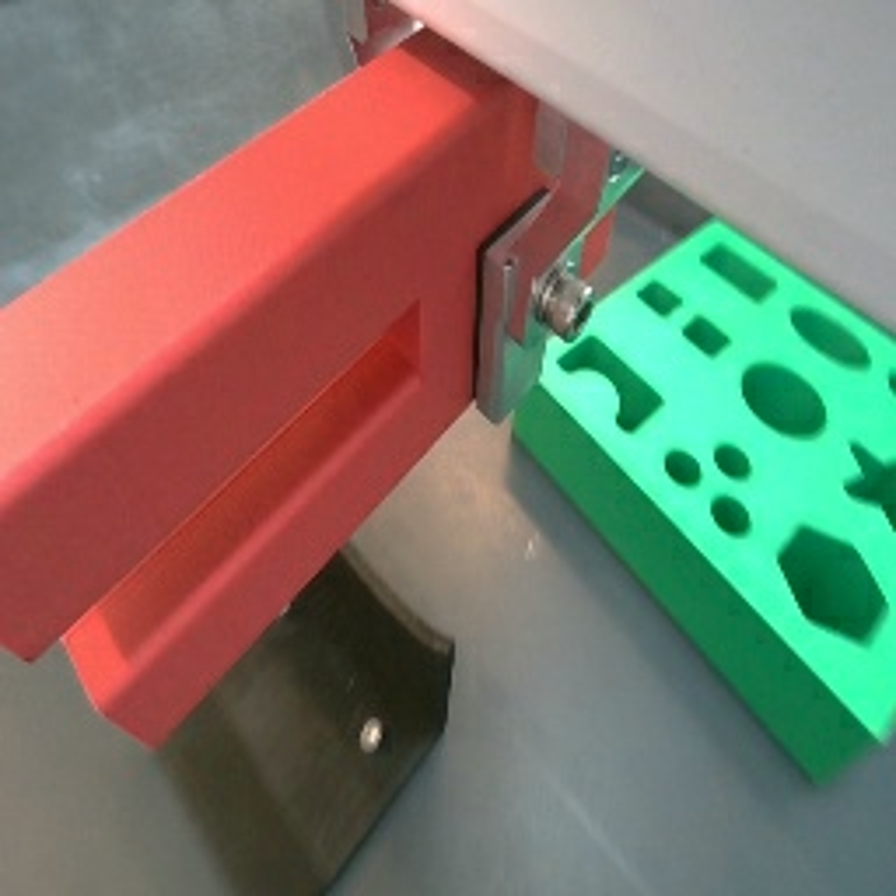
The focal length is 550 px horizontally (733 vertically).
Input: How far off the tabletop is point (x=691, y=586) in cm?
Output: Its height is 2.8 cm.
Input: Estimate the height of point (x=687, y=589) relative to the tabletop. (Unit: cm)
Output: Its height is 2.5 cm.
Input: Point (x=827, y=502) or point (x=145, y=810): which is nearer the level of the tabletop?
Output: It's point (x=145, y=810).
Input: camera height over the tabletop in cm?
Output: It's 28.5 cm up.
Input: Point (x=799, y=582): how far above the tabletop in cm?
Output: Its height is 1.6 cm.
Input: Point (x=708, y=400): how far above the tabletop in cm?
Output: Its height is 5.0 cm.
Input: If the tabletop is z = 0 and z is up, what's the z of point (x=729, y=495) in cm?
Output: It's 4.9 cm up.
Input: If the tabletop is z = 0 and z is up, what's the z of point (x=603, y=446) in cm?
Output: Its height is 5.0 cm.
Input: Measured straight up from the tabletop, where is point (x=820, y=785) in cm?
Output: It's 0.0 cm up.
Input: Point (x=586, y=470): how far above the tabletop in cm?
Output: Its height is 2.8 cm.
